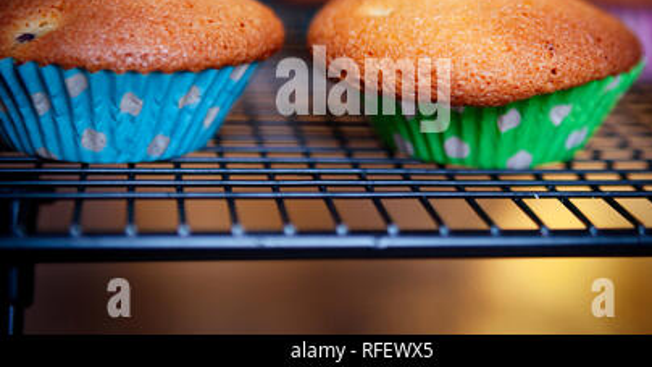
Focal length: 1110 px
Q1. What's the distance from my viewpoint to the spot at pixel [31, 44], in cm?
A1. It's roughly 21.8 centimeters from the lens.

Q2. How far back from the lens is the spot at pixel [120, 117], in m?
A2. Looks like 0.230 meters.

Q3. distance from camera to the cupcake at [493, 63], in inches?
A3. It's roughly 8.7 inches from the lens.

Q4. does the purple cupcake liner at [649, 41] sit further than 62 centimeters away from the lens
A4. no

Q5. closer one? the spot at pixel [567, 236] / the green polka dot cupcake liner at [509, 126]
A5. That would be the spot at pixel [567, 236].

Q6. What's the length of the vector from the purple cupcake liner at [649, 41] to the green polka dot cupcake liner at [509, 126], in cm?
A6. About 9.5 centimeters.

